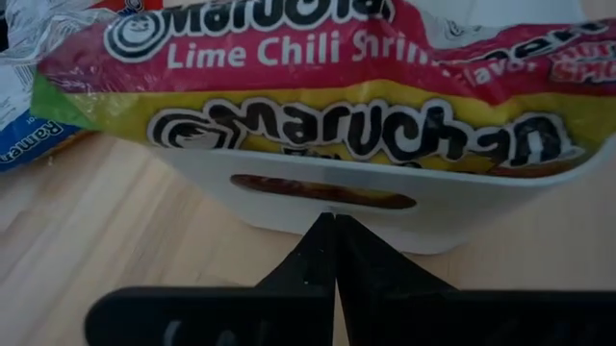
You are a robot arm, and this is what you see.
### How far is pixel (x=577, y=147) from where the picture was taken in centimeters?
6.6 centimetres.

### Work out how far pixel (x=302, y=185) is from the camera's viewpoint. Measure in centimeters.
9.1 centimetres.

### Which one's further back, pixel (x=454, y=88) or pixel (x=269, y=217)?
Pixel (x=269, y=217).

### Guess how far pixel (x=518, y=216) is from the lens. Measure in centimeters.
14.5 centimetres.

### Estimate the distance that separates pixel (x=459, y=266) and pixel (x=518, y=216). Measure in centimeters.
3.9 centimetres.

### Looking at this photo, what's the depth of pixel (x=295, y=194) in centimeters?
10.0 centimetres.

